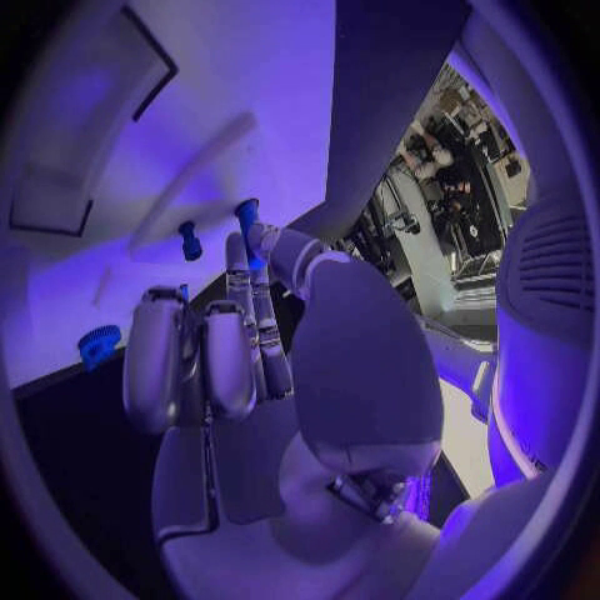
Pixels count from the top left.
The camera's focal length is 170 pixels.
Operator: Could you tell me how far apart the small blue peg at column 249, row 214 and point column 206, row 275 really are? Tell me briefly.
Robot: Best guess: 0.123m.
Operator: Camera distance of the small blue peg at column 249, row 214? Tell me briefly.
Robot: The depth is 0.119m.
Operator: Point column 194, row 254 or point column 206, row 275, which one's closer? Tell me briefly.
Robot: Going with point column 194, row 254.
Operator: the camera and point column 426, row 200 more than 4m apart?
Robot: no
